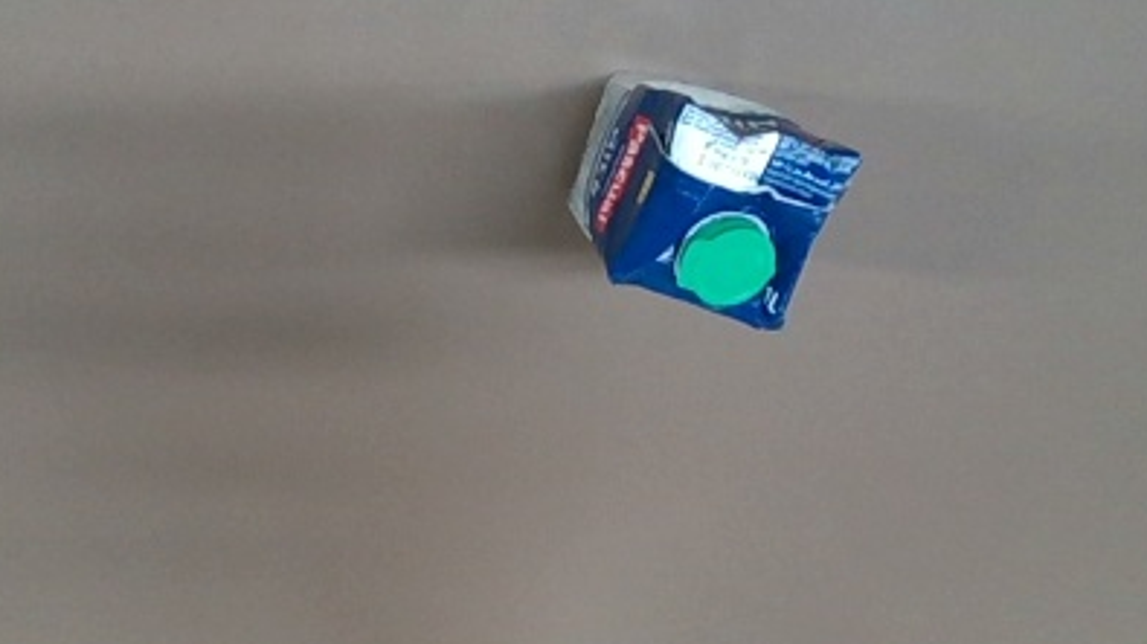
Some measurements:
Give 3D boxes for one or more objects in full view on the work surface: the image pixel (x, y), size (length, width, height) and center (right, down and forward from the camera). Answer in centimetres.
- blue milk carton: [692, 192], [7.5, 7.1, 20.5], [4.3, -6.8, 47.8] cm

